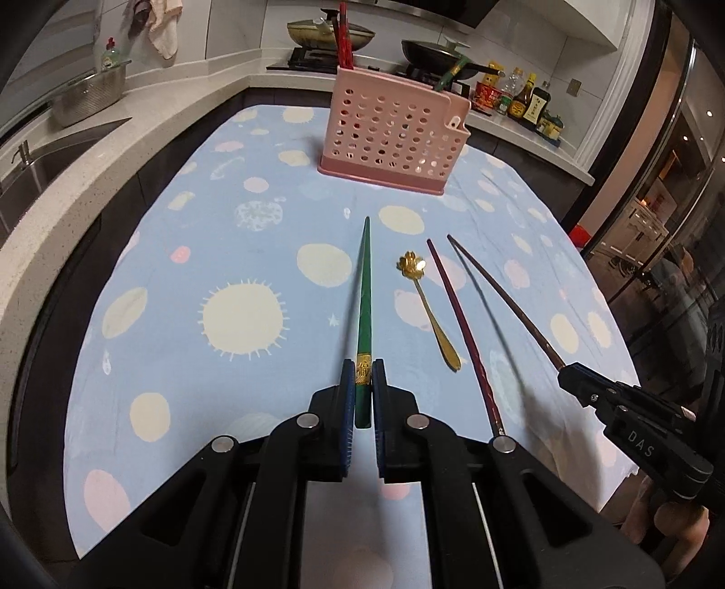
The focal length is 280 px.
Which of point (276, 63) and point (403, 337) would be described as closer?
point (403, 337)

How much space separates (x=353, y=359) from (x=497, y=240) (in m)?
0.268

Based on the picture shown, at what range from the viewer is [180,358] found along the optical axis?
161 millimetres

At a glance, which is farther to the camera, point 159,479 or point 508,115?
point 508,115

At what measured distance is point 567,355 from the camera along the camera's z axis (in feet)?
0.806

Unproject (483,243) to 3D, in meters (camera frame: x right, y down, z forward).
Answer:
(0.152, -0.065, 0.327)

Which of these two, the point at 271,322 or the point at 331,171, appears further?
the point at 331,171

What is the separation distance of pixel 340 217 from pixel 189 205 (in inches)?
6.70

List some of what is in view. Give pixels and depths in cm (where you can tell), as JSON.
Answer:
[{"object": "pink perforated utensil holder", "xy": [394, 136], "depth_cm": 30.3}, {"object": "green chopstick", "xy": [364, 299]}, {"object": "steel bowl", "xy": [89, 95]}, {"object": "gold flower-ended spoon", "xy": [431, 312], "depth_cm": 23.9}, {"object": "dark red chopstick", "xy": [467, 331], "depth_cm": 23.4}]

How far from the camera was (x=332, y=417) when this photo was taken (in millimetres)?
79

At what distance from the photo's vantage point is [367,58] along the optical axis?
91.9 centimetres

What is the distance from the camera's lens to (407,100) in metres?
0.264

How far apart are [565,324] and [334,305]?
27.9cm

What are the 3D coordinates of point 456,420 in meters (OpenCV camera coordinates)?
(0.069, 0.092, 0.181)

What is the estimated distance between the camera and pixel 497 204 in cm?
41.8

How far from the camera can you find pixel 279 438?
0.213ft

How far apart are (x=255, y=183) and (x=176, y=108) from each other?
0.868ft

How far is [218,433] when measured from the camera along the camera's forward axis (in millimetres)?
141
